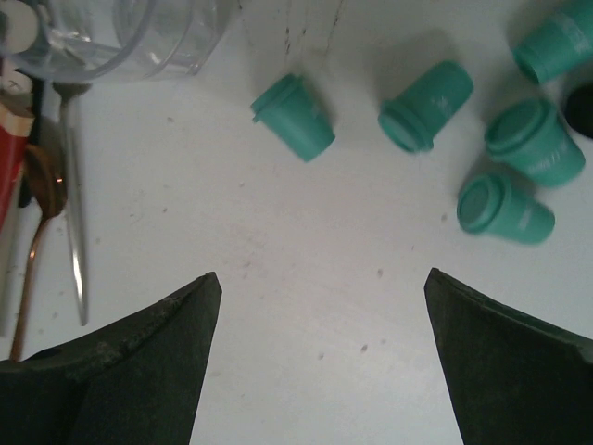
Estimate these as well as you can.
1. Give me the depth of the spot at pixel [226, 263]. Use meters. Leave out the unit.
0.250
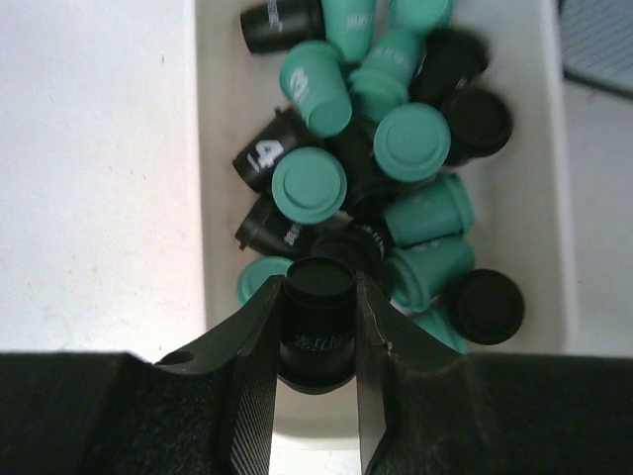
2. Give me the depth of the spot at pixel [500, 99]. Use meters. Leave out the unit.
0.184
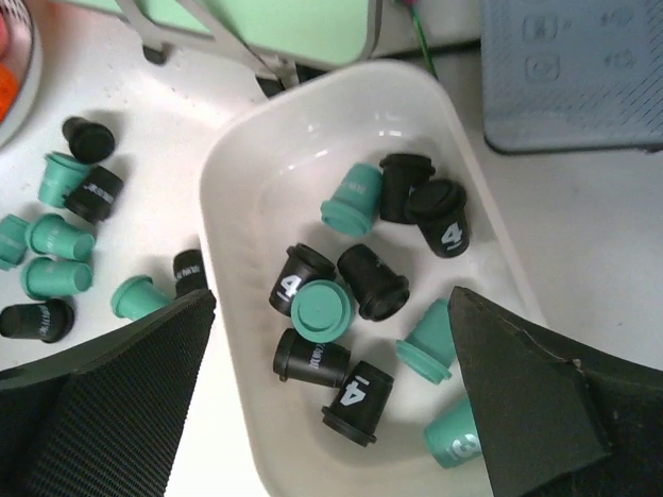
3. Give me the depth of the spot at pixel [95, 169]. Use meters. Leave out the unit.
0.341
